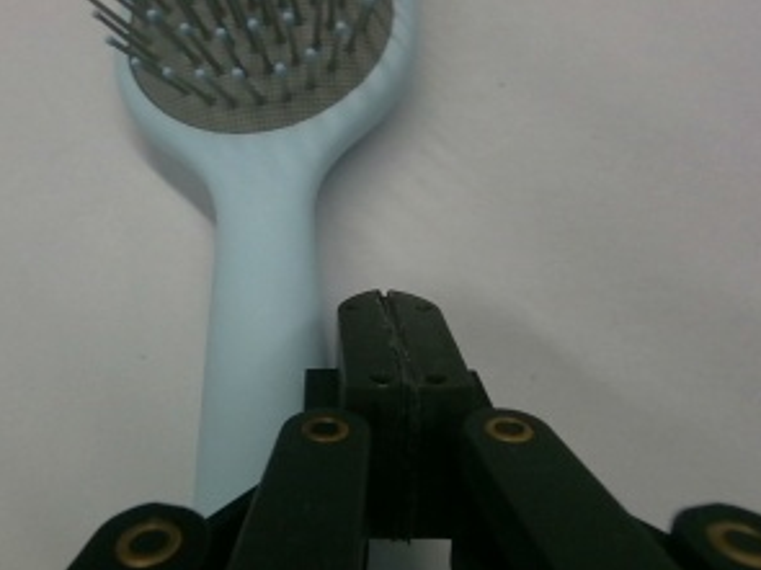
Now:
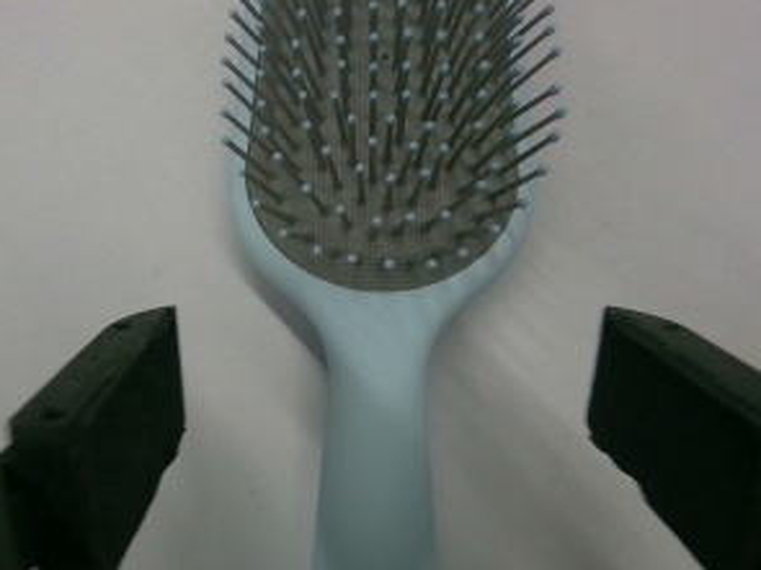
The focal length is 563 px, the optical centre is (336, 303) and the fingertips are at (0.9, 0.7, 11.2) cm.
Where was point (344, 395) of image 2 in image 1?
[224, 240]
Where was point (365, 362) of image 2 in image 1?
[245, 205]
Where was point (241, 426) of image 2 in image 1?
[133, 294]
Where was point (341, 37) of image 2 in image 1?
out of view
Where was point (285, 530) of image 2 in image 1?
[176, 386]
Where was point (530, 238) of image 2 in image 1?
[420, 97]
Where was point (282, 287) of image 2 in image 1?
[164, 144]
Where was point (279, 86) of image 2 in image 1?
out of view
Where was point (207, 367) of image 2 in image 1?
[101, 240]
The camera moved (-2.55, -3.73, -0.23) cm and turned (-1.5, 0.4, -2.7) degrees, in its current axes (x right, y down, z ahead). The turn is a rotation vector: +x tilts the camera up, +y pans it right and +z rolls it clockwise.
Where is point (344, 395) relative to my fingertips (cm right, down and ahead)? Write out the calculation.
In image 1: (224, 240)
Lens distortion: small
Corrected for the turn = (224, 240) rotated by (1.5, -0.4, 2.7) degrees = (223, 220)
Parallax in y = 220 - 395 = -175 px
Pixels from centre = 220 - 303 = -83 px
Depth = (focal length · move down - pixels from centre · move ahead) / parallax = (563 · (-3.73) - (-83) · (-0.23)) / (-175) = (-2099.99 - 19.09) / (-175) = -2119.08 / (-175) = 12.1 cm
Right of the camera = (x - centre x) · depth / focal length = (344 - 336) · 12.1 / 563 = 0.2 cm
Down from the camera = (y - centre y) · depth / focal length = (395 - 303) · 12.1 / 563 = 2.0 cm
From the fingertips = (right, down, depth) - fingertips = (0.2, 2.0, 12.1) - (0.9, 0.7, 11.2) = (-0.7, 1.3, 0.9) cm
Is that point where the fingertips would close? maybe
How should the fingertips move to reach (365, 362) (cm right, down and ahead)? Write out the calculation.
In image 1: (245, 205)
Lens distortion: small
Corrected for the turn = (245, 205) rotated by (1.5, -0.4, 2.7) degrees = (246, 185)
Parallax in y = 185 - 362 = -177 px
Pixels from centre = 185 - 303 = -118 px
Depth = (focal length · move down - pixels from centre · move ahead) / parallax = (563 · (-3.73) - (-118) · (-0.23)) / (-177) = (-2099.99 - 27.14) / (-177) = -2127.13 / (-177) = 12.0 cm
Right of the camera = (x - centre x) · depth / focal length = (365 - 336) · 12.0 / 563 = 0.6 cm
Down from the camera = (y - centre y) · depth / focal length = (362 - 303) · 12.0 / 563 = 1.3 cm
From the fingertips = (right, down, depth) - fingertips = (0.6, 1.3, 12.0) - (0.9, 0.7, 11.2) = (-0.3, 0.6, 0.8) cm
Is that point where the fingertips would close? maybe
